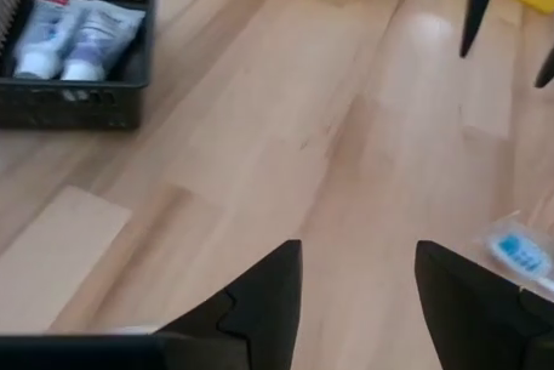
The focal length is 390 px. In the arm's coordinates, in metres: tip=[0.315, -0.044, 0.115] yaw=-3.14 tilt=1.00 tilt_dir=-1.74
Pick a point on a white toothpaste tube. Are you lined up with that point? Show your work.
White toothpaste tube: at (60, 11)
Where the gripper would land if lowered vertically: (287, 362)
Offset right in the image ≈ -0.181 m
Offset up in the image ≈ 0.217 m
Image right, in the arm's axes = (cos(yaw), sin(yaw)) = (cos(-3.14), sin(-3.14)) = (-1.000, -0.002)
Image up, in the arm's axes = (-sin(yaw), cos(yaw)) = (0.002, -1.000)
Move = offset right * image right + offset up * image up = -0.181 * (-1.000, -0.002) + 0.217 * (0.002, -1.000) = (0.181, -0.217) m
Goal = tip + move = (0.315, -0.044) + (0.181, -0.217) = (0.496, -0.261) m
Distance to move = sqrt(0.181^2 + (-0.217)^2) = 0.283 m
Lined up (within 0.02 m)? 0.283 >= 0.02, so no
